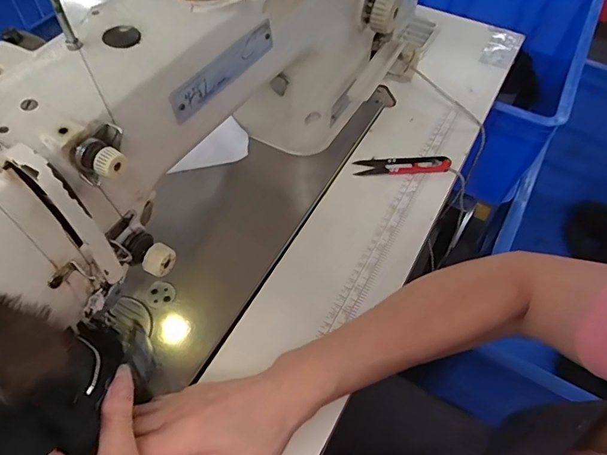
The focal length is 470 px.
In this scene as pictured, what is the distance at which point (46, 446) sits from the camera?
253 mm

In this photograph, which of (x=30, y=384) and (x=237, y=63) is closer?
(x=30, y=384)

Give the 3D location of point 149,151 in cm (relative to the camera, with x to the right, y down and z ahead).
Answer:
(-9.2, -4.6, 28.1)

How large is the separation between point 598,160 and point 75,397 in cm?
136.0

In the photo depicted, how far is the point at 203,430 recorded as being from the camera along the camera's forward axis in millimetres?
299

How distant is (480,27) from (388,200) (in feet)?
1.205

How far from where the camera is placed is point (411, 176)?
50.3 centimetres

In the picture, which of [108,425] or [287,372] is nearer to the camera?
[108,425]

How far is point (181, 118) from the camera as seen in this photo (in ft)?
0.963

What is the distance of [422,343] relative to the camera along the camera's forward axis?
348 mm

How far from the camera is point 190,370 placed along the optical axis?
489 millimetres

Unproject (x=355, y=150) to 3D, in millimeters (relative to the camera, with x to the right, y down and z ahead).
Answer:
(58, -86, 523)

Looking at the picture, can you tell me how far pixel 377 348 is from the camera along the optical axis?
345 millimetres

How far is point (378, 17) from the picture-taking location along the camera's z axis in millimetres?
452

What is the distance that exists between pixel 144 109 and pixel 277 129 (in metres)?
0.249

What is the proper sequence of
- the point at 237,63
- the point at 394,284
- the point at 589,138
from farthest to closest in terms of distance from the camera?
the point at 589,138
the point at 394,284
the point at 237,63

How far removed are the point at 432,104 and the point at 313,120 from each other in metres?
0.177

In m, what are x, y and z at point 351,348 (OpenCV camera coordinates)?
(0.036, 0.089, 0.346)

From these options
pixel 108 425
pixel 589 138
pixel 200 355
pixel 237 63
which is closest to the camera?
pixel 108 425

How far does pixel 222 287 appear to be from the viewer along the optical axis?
50.9cm

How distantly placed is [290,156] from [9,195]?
0.346 meters

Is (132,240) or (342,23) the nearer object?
(132,240)

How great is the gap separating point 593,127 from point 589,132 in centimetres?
1.6
